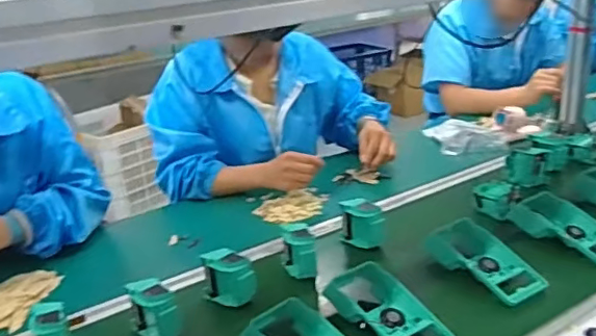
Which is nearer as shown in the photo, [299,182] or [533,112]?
[299,182]

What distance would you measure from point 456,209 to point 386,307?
389 millimetres

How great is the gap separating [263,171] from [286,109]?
0.569 ft

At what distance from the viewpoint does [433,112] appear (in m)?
2.092

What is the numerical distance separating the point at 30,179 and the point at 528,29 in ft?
5.126

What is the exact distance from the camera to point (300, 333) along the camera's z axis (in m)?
0.790

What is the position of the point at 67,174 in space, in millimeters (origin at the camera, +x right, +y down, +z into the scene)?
(-443, 12, 1135)

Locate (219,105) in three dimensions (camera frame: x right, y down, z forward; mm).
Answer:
(-174, -139, 1319)

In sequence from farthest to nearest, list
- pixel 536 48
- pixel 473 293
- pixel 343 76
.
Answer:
1. pixel 536 48
2. pixel 343 76
3. pixel 473 293

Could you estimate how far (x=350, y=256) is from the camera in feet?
3.407

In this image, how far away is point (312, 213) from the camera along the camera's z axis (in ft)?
3.808

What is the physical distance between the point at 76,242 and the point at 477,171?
83.7 cm

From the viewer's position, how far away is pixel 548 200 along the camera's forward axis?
1.037 metres

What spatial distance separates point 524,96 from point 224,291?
3.553ft

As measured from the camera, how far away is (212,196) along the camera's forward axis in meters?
1.286

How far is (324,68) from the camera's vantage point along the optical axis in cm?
145.3

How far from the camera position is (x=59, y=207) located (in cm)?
107.4

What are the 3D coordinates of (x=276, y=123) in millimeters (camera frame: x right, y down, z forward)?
(-48, -100, 1320)

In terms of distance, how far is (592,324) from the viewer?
0.746 metres

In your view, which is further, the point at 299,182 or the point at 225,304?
the point at 299,182

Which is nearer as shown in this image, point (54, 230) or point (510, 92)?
point (54, 230)

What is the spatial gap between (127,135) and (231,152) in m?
1.664

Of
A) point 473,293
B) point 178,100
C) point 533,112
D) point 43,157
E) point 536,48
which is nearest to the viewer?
point 473,293
